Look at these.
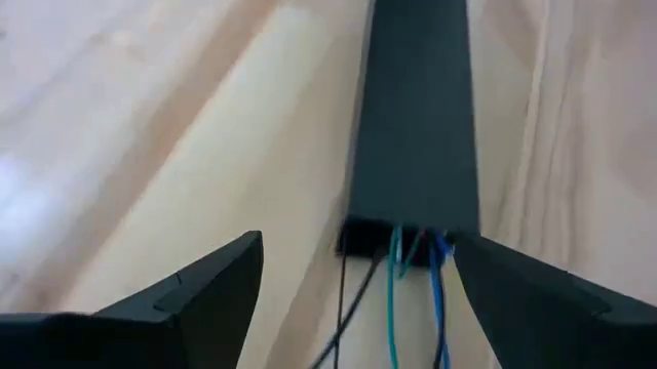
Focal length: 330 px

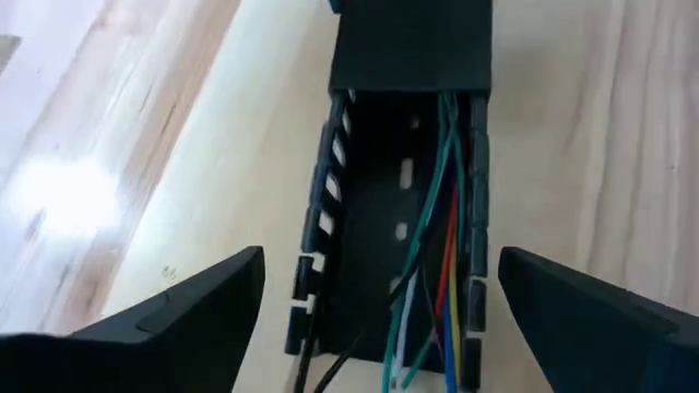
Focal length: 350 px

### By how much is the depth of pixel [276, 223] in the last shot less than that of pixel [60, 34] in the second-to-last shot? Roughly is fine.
0.06m

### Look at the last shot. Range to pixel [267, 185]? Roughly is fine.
0.20m

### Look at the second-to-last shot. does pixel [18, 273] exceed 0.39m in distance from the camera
No

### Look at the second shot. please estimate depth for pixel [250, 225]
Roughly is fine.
0.19m

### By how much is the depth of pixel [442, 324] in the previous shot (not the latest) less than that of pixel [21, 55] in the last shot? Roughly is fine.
0.06m

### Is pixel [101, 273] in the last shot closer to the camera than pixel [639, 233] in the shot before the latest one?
Yes

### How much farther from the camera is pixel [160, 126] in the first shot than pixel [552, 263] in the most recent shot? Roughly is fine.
0.13m

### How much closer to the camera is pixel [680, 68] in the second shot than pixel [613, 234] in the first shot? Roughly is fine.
0.04m

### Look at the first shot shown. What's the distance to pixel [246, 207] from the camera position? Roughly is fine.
0.21m

